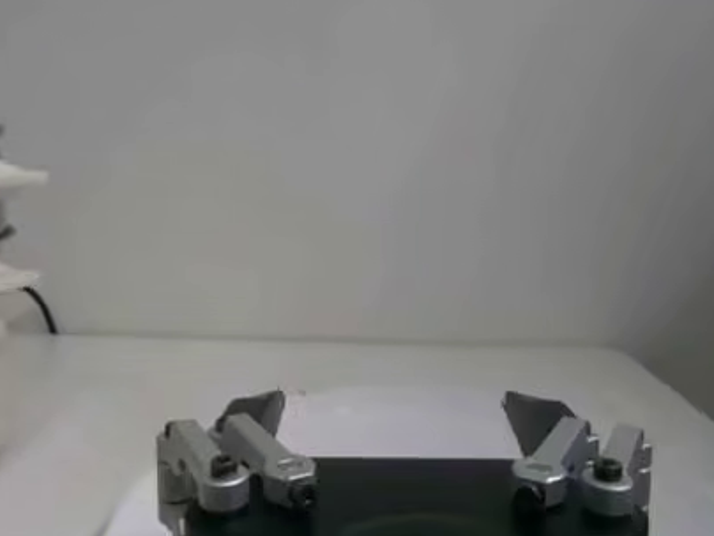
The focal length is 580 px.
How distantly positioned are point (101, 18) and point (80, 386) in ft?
1.234

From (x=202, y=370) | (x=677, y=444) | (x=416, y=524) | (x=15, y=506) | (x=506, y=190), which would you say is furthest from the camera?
(x=506, y=190)

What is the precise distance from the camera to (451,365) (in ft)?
1.931

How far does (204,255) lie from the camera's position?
0.644 m

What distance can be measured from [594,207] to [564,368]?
178mm

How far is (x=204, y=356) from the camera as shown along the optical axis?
23.91 inches

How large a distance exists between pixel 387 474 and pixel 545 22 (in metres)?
0.557

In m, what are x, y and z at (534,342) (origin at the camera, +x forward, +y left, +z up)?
(0.653, -0.202, -0.084)

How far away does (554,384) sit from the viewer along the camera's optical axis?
541 millimetres

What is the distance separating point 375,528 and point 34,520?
27.8 centimetres

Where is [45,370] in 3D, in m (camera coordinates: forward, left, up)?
(0.554, 0.297, -0.097)

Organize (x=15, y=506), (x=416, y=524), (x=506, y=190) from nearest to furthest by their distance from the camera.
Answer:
(x=416, y=524), (x=15, y=506), (x=506, y=190)

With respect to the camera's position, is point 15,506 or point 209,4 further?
point 209,4

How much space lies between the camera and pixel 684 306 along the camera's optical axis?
25.22 inches

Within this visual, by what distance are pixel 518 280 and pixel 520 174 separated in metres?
0.116

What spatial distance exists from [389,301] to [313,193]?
0.477 ft

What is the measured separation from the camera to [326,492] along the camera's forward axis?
0.150 meters

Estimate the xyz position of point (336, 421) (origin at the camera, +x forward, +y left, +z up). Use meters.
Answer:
(0.404, 0.014, -0.107)

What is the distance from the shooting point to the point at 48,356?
59.2cm

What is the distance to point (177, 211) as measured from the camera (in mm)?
637

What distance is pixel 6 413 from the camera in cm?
39.0

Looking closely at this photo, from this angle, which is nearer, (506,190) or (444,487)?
(444,487)
